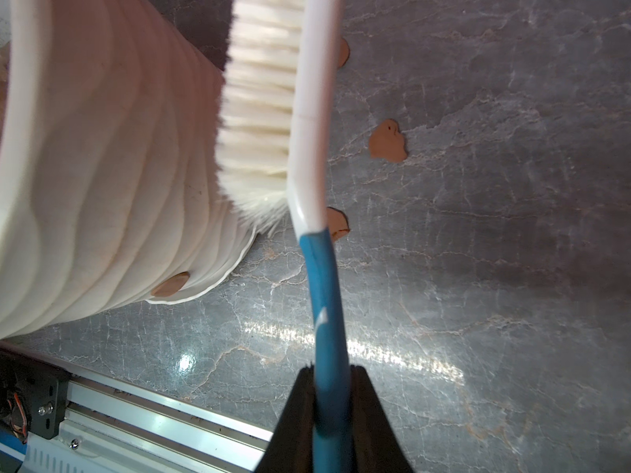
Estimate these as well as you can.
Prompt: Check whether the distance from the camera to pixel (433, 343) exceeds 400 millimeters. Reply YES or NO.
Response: NO

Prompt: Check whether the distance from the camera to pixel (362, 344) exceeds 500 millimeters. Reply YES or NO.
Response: NO

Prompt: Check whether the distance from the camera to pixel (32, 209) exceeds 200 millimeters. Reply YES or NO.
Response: NO

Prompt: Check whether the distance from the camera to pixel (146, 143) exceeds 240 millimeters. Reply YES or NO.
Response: NO

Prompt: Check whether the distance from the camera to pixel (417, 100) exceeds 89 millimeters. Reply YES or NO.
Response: YES

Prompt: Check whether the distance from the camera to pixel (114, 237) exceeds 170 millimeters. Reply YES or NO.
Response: NO

